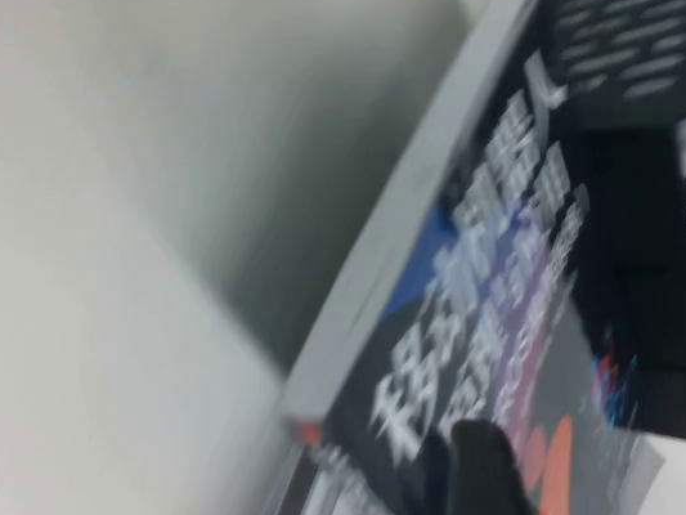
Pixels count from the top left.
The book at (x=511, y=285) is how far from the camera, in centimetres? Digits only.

24.1

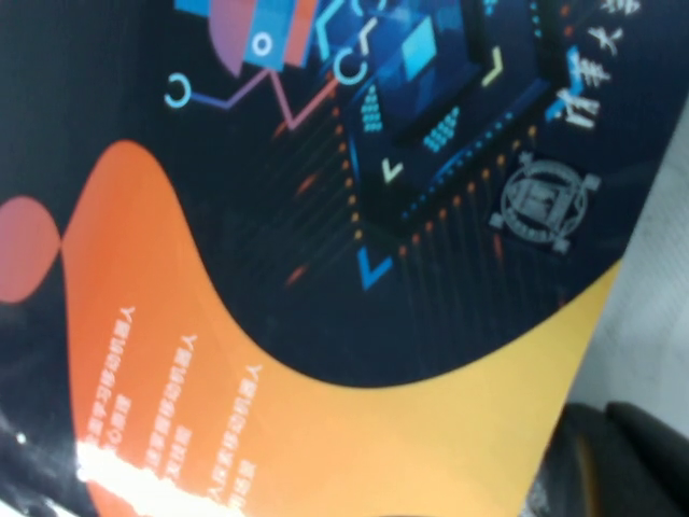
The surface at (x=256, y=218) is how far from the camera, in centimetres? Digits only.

12.1

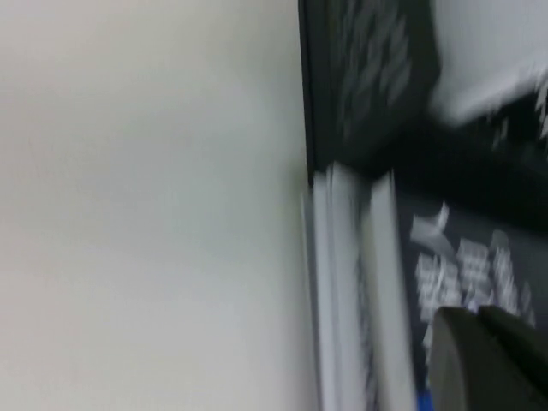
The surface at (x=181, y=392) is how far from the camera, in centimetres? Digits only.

23.0

